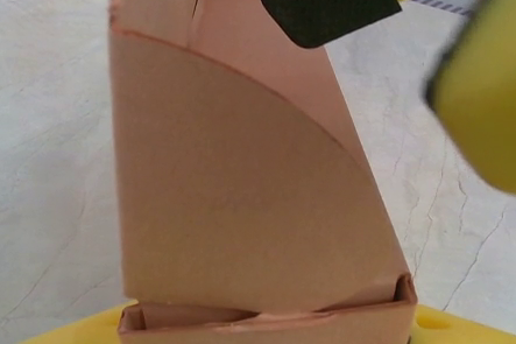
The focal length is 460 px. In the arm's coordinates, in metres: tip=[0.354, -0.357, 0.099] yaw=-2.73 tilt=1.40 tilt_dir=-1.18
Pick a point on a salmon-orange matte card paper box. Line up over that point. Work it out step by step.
Salmon-orange matte card paper box: at (246, 209)
Going straight down, the gripper lands: below the image
Error right in the image ≈ -0.011 m
Error up in the image ≈ -0.019 m (as if seen from straight overhead; perspective puts the point's pixel above the landing spot)
Image right, in the arm's axes = (cos(yaw), sin(yaw)) = (cos(-2.73), sin(-2.73)) = (-0.916, -0.400)
Image up, in the arm's axes = (-sin(yaw), cos(yaw)) = (0.400, -0.916)
Move = error right × image right + error up × image up = -0.011 × (-0.916, -0.400) + (-0.019) × (0.400, -0.916) = (0.002, 0.022) m
Target = tip + move = (0.354, -0.357) + (0.002, 0.022) = (0.356, -0.335) m
Length of the move = √(0.002² + 0.022²) = 0.022 m
Lined up before moving (within 0.02 m)? 0.022 ≥ 0.02, so no
